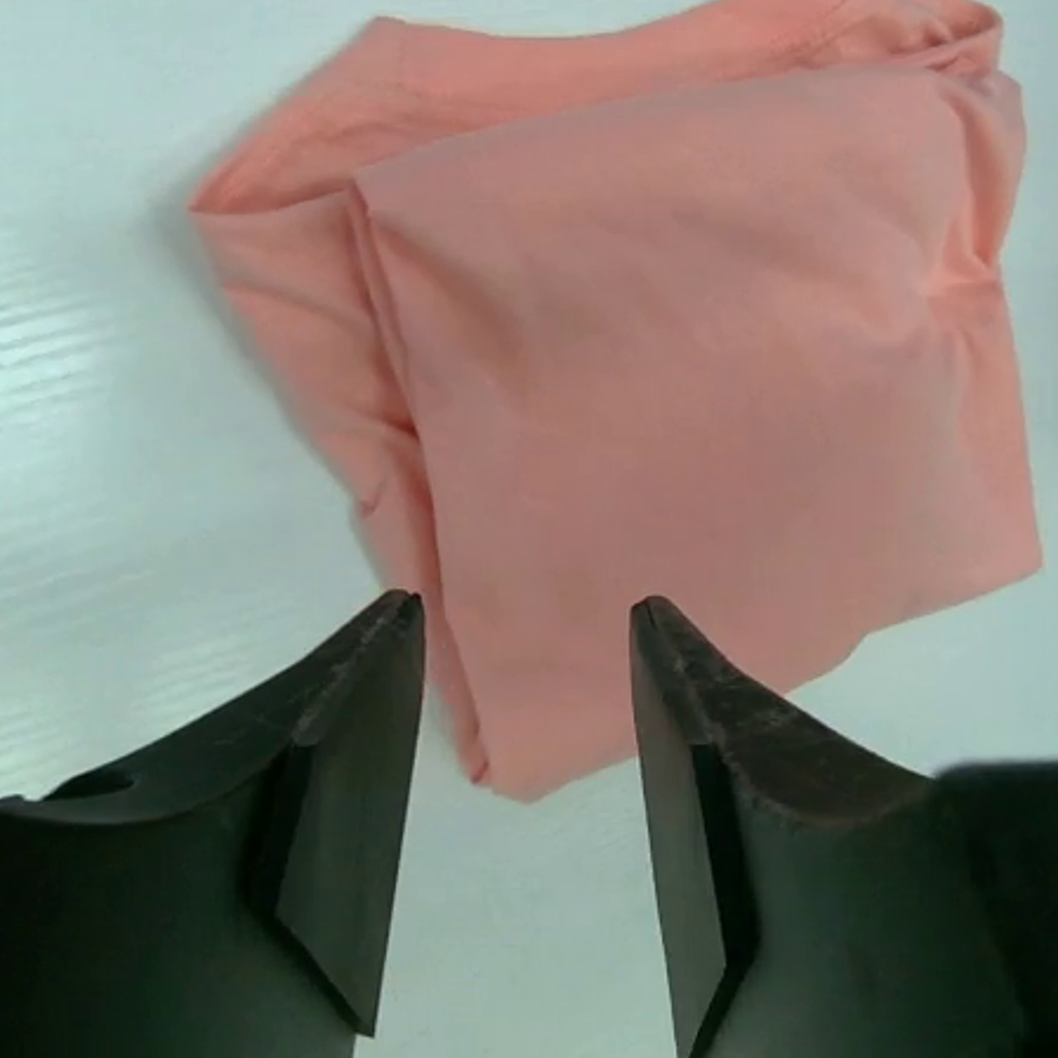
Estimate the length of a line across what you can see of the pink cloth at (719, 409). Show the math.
Real span ≈ 21.9 cm
Edge pixels: (561, 37), (829, 668)
Apparent span = √((829 − 561)² + (668 − 37)²) = 686 px
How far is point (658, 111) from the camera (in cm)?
25.6
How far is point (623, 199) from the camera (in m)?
0.255
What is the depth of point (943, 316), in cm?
31.4
